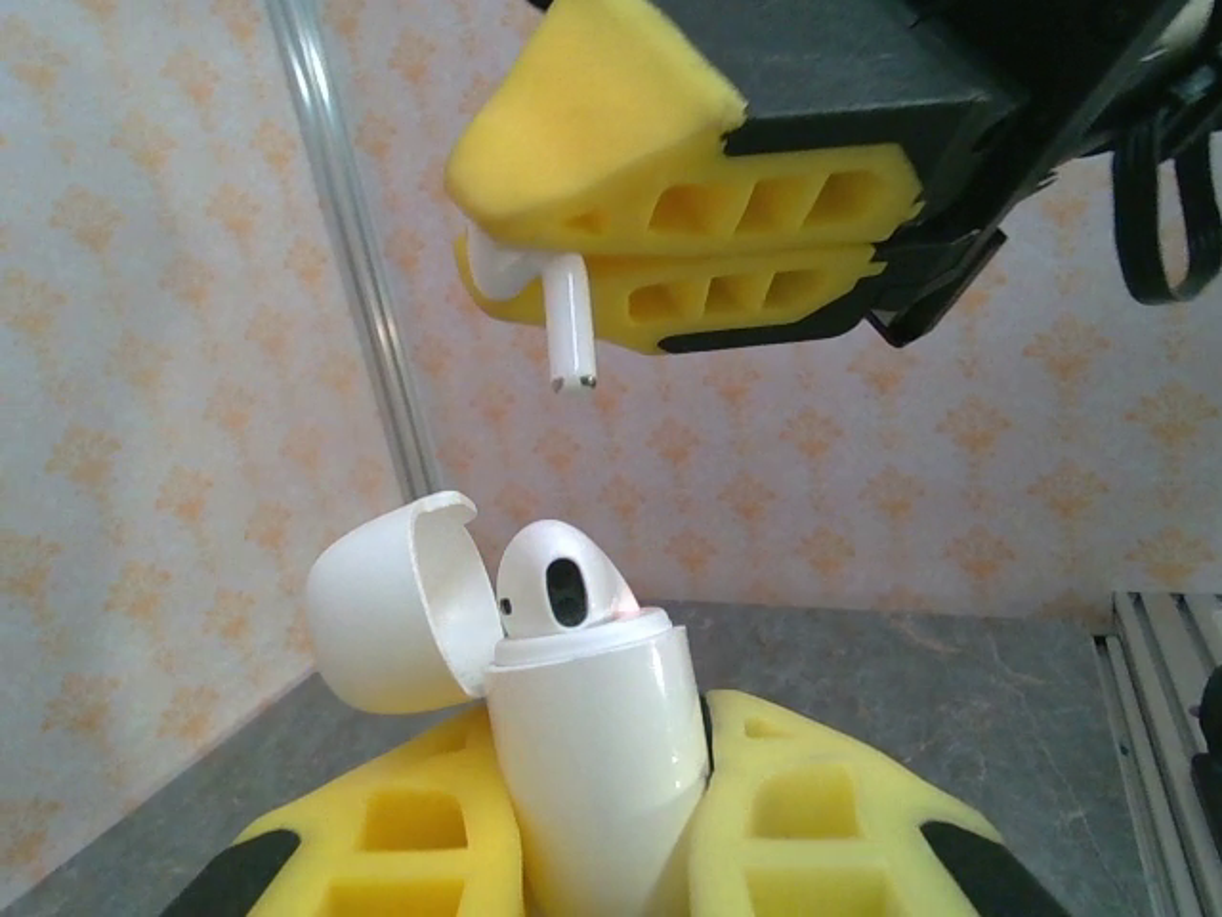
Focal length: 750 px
**Would the lid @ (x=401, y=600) get closer to the centre if the camera's view shifted left?**
Yes

**If the photo were flipped vertically, which side would the lid be on, right or left?**
Left

